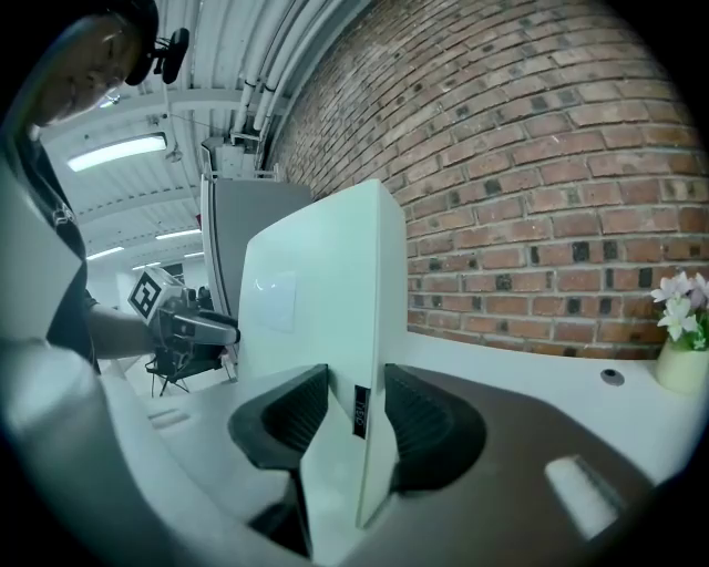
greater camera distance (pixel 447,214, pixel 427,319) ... pixel 427,319
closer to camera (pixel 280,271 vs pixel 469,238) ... pixel 280,271
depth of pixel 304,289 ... 12.6 cm
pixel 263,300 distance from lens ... 15.2 cm
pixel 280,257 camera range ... 14.3 cm
